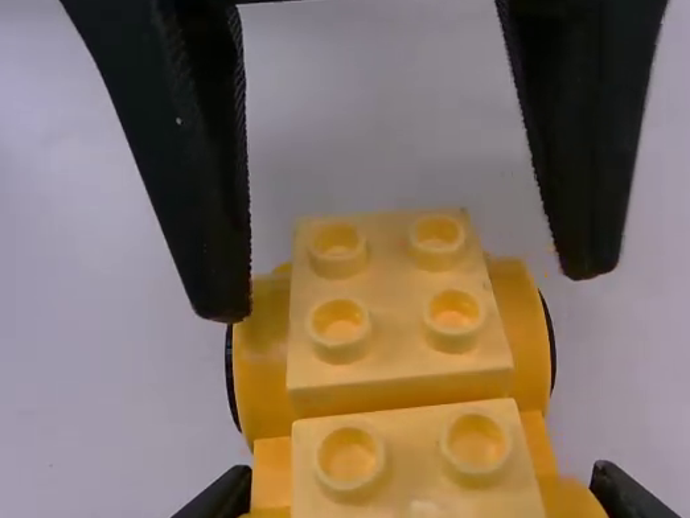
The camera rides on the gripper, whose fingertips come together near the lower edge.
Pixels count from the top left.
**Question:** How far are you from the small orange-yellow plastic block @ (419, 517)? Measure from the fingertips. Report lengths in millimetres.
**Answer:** 34 millimetres

